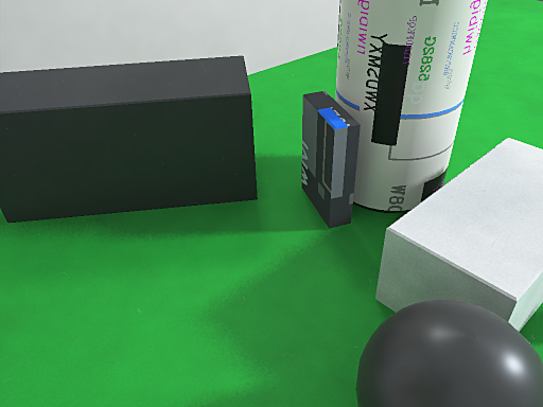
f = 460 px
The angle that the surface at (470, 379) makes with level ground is 23°.
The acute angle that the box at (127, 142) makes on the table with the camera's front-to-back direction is 85°.
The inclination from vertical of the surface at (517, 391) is 53°.
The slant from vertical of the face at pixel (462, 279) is 0°.
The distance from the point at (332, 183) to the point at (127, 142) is 108 mm.
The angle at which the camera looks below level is 37°.
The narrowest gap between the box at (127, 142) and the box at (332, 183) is 28 mm.
